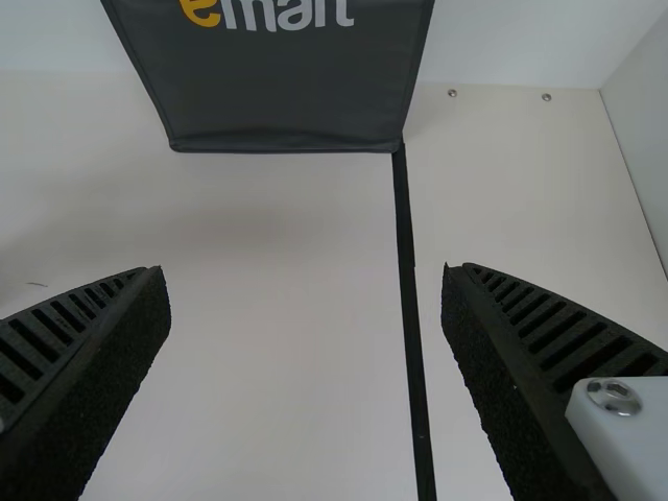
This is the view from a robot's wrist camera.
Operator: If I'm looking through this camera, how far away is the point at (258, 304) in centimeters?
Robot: 44.4 cm
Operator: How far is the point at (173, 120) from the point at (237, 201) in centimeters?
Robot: 12.2 cm
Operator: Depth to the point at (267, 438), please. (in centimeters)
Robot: 38.8 cm
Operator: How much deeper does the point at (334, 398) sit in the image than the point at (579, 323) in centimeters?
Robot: 32.5 cm
